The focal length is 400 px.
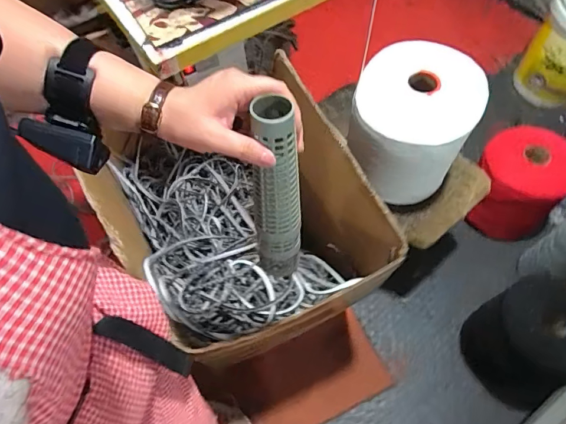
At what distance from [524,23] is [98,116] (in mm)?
1863

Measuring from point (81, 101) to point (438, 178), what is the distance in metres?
0.747

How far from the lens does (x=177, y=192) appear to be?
40.24 inches

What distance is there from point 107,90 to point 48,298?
200 mm

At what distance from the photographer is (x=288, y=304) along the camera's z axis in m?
0.817

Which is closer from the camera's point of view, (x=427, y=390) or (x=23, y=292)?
(x=23, y=292)

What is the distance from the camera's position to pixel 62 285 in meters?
0.224

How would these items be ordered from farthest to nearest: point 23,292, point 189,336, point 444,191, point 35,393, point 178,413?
point 444,191, point 189,336, point 178,413, point 35,393, point 23,292

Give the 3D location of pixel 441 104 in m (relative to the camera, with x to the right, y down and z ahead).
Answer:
(0.307, -0.207, 0.791)

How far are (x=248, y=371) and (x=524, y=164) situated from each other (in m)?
0.985

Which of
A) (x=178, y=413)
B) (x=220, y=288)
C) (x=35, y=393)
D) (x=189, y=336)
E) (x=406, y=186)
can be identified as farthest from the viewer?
(x=406, y=186)

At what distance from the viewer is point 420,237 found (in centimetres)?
95.7

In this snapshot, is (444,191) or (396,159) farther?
(444,191)

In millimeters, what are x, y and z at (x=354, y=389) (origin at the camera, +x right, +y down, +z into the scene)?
(205, 511, 1126)

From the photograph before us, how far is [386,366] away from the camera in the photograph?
3.759 feet

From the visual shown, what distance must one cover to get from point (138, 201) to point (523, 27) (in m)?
1.649

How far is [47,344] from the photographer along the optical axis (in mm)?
219

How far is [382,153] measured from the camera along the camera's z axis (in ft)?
2.743

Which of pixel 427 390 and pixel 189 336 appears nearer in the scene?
pixel 189 336

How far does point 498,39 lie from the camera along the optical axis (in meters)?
1.739

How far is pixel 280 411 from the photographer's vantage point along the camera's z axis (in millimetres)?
1097

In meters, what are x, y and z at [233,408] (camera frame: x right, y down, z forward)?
(-0.132, 0.527, 1.048)

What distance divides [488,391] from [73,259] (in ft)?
4.090
